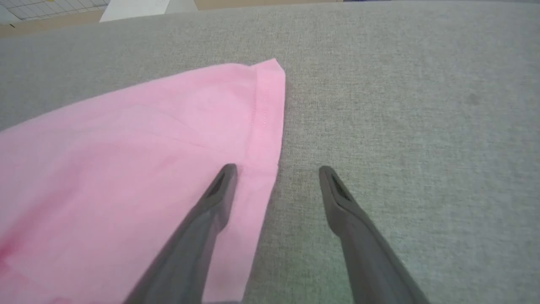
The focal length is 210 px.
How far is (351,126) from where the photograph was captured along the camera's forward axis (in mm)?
125

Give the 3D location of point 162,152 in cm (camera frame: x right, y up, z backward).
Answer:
(-6.7, -0.1, -12.9)

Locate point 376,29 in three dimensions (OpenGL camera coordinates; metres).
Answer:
(0.081, 0.092, -0.156)

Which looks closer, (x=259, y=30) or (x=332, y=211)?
(x=332, y=211)

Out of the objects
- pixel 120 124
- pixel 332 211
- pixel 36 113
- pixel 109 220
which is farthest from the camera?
pixel 36 113

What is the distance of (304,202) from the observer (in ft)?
0.365

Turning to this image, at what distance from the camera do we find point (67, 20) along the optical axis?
0.779 meters

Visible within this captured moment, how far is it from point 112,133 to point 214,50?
9.7cm

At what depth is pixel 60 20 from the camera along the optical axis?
0.783 meters

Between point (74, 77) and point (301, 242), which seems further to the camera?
point (74, 77)

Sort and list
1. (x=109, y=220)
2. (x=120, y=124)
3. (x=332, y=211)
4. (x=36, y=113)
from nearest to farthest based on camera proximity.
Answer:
1. (x=332, y=211)
2. (x=109, y=220)
3. (x=120, y=124)
4. (x=36, y=113)

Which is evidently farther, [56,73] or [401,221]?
[56,73]

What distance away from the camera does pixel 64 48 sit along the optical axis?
0.665 ft

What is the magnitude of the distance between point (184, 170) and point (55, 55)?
0.692 feet

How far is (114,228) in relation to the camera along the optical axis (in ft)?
0.357

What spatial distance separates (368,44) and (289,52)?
5.8 centimetres

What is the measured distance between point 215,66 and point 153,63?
0.205 feet

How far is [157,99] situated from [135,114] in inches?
0.69

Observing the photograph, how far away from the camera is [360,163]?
11.5 cm

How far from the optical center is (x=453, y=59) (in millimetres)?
136

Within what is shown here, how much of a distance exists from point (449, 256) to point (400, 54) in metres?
0.126

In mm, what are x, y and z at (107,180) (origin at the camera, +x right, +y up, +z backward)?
(-97, -18, -122)

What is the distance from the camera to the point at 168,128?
134 mm
